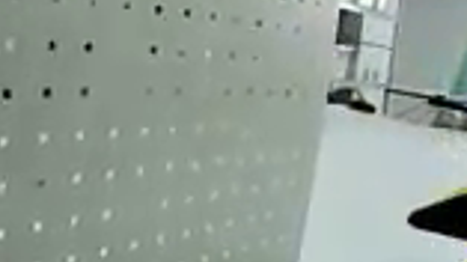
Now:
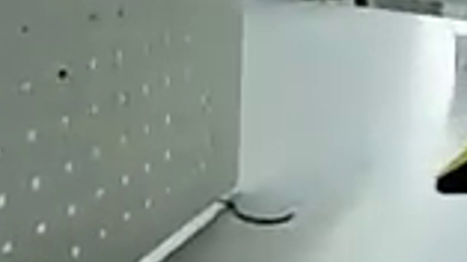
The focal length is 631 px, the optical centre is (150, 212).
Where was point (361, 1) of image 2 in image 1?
out of view
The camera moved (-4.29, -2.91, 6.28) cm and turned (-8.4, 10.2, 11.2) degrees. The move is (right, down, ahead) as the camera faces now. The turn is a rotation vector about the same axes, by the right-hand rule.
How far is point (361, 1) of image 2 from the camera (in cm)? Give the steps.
Same point in image 1: out of view, so can't triangulate
Depth by eye ≈ 208.2 cm
